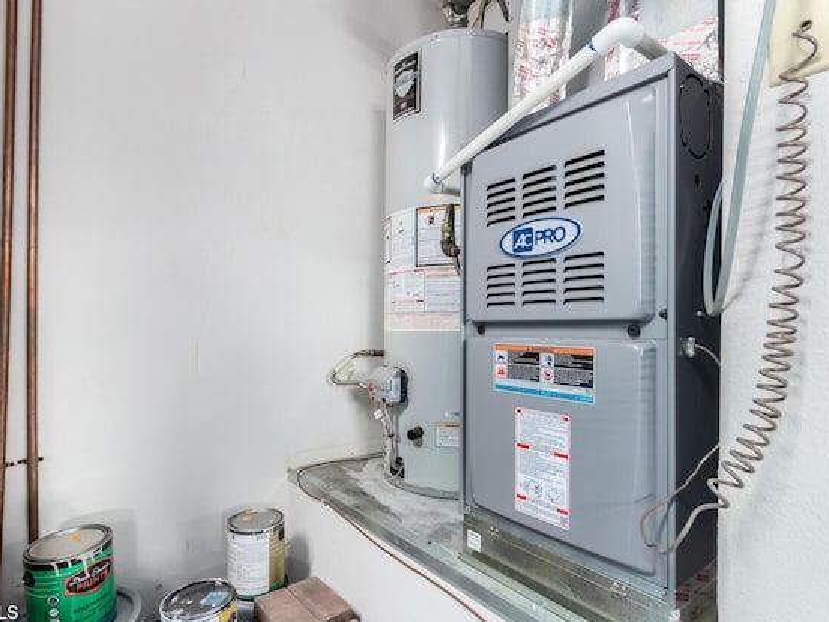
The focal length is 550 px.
Query: Does the paint can seen at (256, 552) measure less than 20 centimeters from side to side? Return a boolean.
Result: True
Query: How far from the camera would you say the paint can lid seen at (68, 544) is? Give it in cm.
Result: 117.5 centimeters.
Query: What is the length of the furnace warning label seen at (542, 466) at its widest or tallest, whichever is longer? Give it in cm.
Result: 18.2 centimeters.
Query: Depth to the furnace warning label seen at (542, 466), please. Give it in cm.
Result: 90.2 centimeters.
Query: Is the paint can seen at (256, 552) or the paint can lid seen at (68, 544) the larger object?
Result: The paint can.
